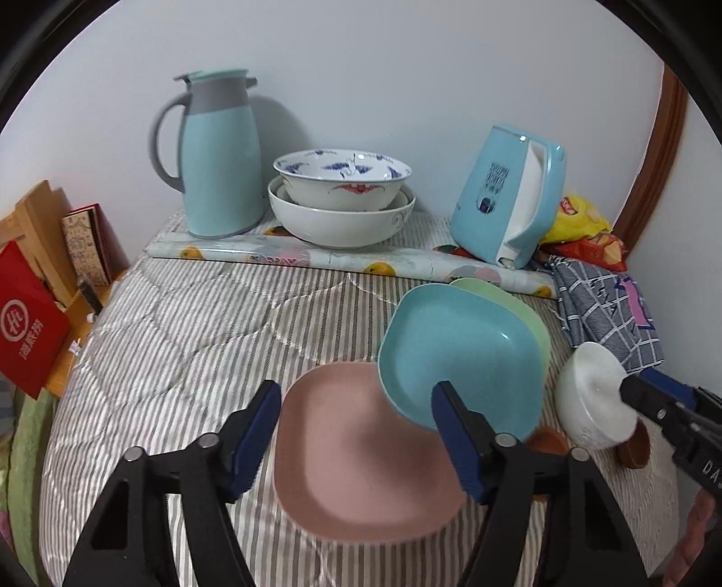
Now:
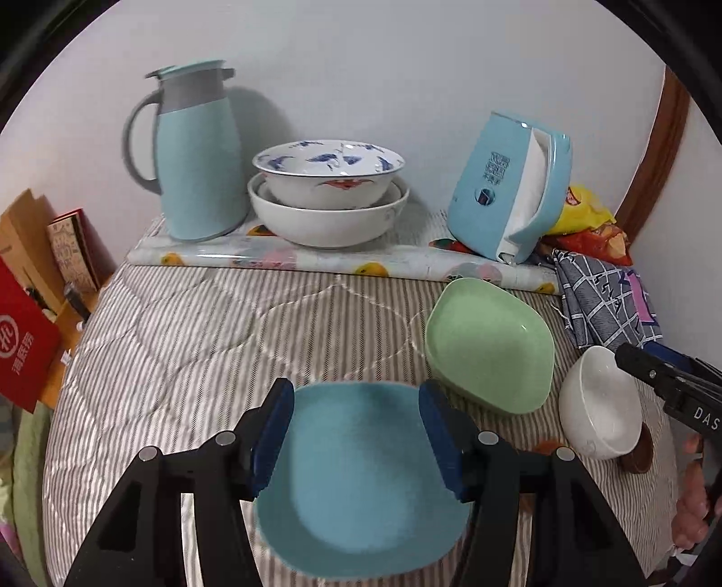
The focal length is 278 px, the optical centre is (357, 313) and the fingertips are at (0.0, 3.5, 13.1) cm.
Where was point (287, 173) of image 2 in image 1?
[304, 176]
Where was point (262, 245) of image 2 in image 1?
[278, 243]
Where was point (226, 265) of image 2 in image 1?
[243, 260]
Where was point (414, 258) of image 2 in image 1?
[419, 260]
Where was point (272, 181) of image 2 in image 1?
[290, 184]
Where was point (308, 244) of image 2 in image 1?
[321, 243]
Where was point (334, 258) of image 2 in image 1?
[345, 257]
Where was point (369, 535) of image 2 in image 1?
[373, 508]
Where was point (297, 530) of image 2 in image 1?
[308, 501]
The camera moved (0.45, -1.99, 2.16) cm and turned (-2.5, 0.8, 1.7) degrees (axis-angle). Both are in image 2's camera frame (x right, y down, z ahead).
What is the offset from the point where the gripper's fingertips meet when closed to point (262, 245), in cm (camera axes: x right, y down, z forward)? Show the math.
Same point in image 1: (278, 243)
Lens distortion: small
With the camera's turn undone = (278, 243) rotated by (2.5, -0.8, -1.7) degrees = (271, 232)
Shift in y = 232 - 245 = -13 px
Pixels from centre = 232 - 313 = -81 px
Depth = (focal length * move down - pixels from centre * move ahead) / shift = (278 * (-1.99) - (-81) * 2.16) / (-13) = (-553.22 - (-174.96)) / (-13) = -378.26 / (-13) = 29.1 cm
Right of the camera ≈ -10.5 cm
Down from the camera ≈ -7.6 cm
From the fingertips = (right, down, depth) - fingertips = (-10.5, -7.6, 29.1) - (0.0, 3.5, 13.1) = (-10.5, -11.1, 16.0) cm
Between the fingers? no
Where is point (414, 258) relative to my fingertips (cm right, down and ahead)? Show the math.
Same point in image 1: (419, 260)
Lens distortion: too large to triangulate
Estimated depth ≈ 30.2 cm
Right of the camera ≈ 6.4 cm
Down from the camera ≈ -6.1 cm
From the fingertips = (right, down, depth) - fingertips = (6.4, -6.1, 30.2) - (0.0, 3.5, 13.1) = (6.4, -9.6, 17.1) cm
Between the fingers? no
